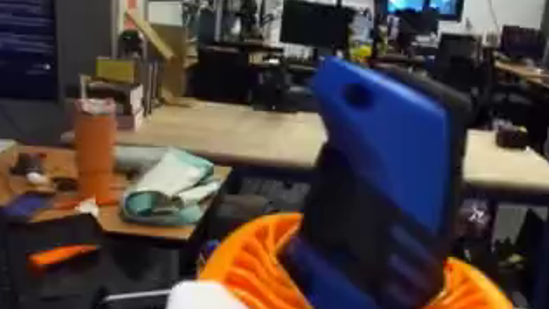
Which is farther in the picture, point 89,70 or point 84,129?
point 89,70

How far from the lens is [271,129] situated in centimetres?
284.0

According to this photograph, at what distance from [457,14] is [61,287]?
6.214m

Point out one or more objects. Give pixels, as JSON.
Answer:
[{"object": "screwdriver", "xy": [381, 228]}]

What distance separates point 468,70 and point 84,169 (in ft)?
15.514

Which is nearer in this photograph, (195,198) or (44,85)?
(195,198)

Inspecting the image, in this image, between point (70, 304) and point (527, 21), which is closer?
point (70, 304)

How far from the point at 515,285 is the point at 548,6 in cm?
452.5

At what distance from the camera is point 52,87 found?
1926mm

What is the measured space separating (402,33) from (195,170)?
475.4cm

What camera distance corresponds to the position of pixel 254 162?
231.4 centimetres

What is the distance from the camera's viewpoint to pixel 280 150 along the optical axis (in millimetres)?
2449

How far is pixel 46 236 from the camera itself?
1.068 metres

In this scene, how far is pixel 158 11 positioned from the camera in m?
4.885

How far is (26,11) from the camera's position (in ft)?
6.222

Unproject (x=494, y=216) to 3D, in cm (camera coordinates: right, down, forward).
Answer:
(112.7, 31.5, 315.5)

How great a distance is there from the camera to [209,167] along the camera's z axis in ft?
5.804

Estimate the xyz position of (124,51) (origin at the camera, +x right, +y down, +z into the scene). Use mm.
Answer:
(-742, -514, 3317)
